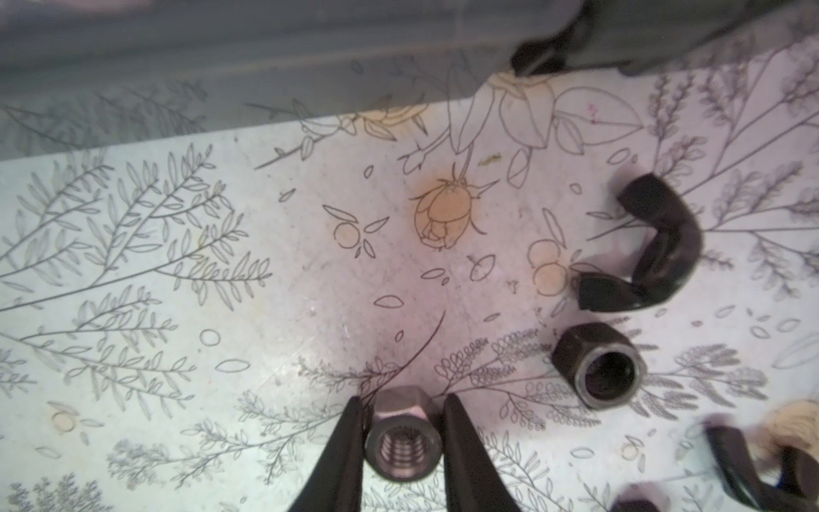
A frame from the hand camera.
[request] Name the side of the silver nut at (402, 446) where the small black nut at (598, 361) isn't, left or right.
[A] right [B] left
[reply] B
[request] Numbering them 1 and 2 from the right in this photo, which gets number 1, the small black nut at (598, 361) or the silver nut at (402, 446)?
[A] the small black nut [B] the silver nut
[reply] A
